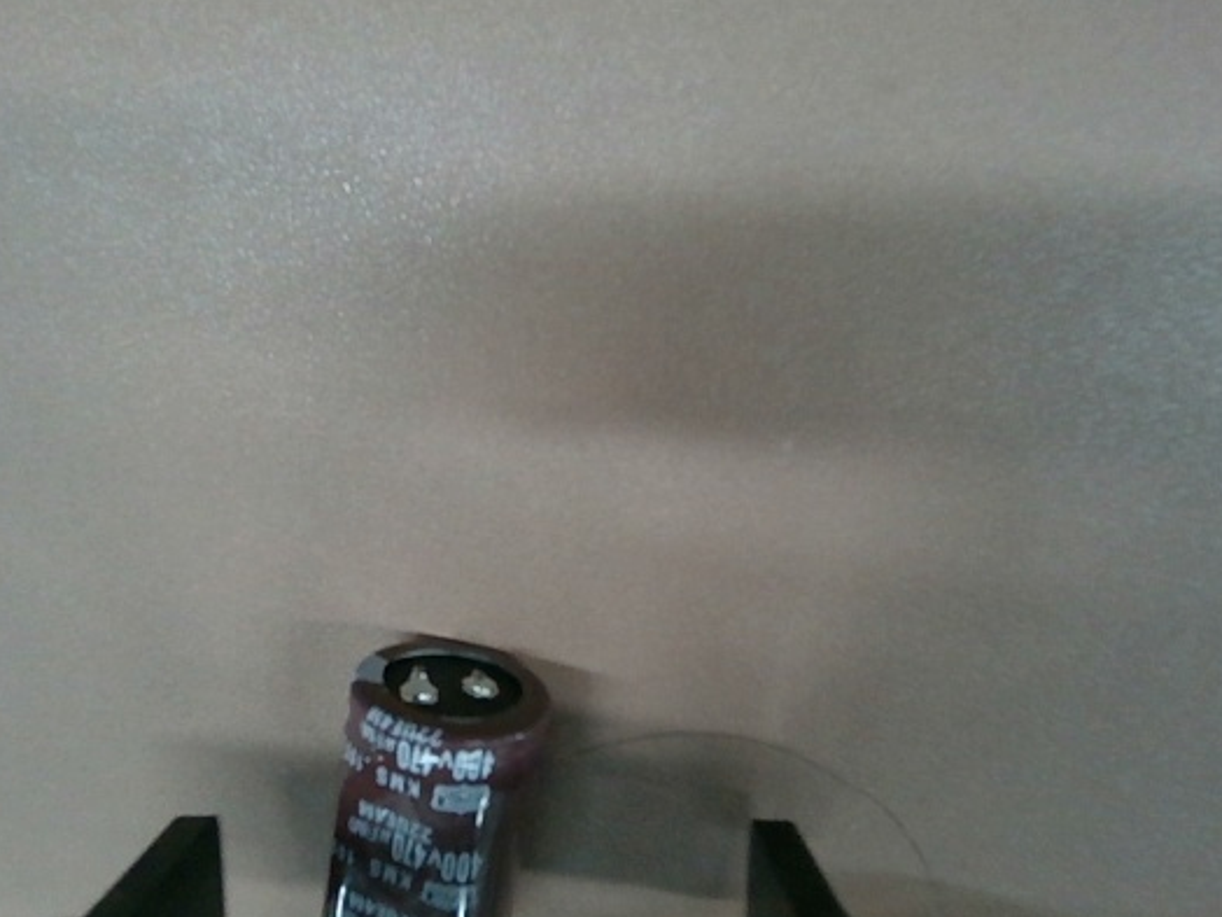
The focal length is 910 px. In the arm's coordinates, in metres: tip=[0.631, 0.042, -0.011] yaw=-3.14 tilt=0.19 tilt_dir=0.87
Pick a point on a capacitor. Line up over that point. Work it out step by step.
Capacitor: pixel (423, 859)
Going straight down, the gripper lands at: (484, 869)
Offset right in the image ≈ -0.002 m
Offset up in the image ≈ 0.022 m
Image right, in the arm's axes = (cos(yaw), sin(yaw)) = (cos(-3.14), sin(-3.14)) = (-1.000, -0.002)
Image up, in the arm's axes = (-sin(yaw), cos(yaw)) = (0.002, -1.000)
Move = offset right · image right + offset up · image up = -0.002 · (-1.000, -0.002) + 0.022 · (0.002, -1.000) = (0.002, -0.022) m
New position = tip + move = (0.631, 0.042) + (0.002, -0.022) = (0.633, 0.020) m
Length of the move = √(0.002² + (-0.022)²) = 0.022 m
Lined up already (within 0.02 m)? 0.022 ≥ 0.02, so no
